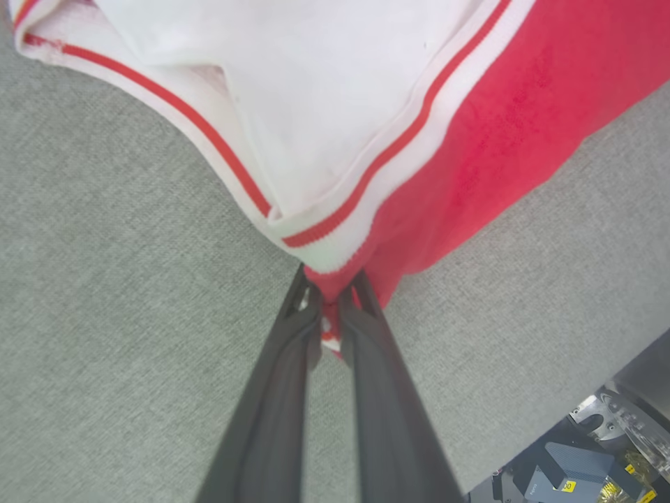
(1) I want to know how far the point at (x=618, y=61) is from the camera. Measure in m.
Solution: It's roughly 0.124 meters from the lens.
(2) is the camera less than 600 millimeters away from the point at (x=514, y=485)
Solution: Yes
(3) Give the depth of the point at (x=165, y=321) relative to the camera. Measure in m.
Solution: Maybe 0.141 meters.
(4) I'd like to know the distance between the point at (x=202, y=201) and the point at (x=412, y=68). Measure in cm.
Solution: I get 9.2 centimeters.
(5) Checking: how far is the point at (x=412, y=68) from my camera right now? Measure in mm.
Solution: 119 millimeters or so.
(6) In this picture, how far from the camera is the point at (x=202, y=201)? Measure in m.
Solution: 0.131 meters from the camera.
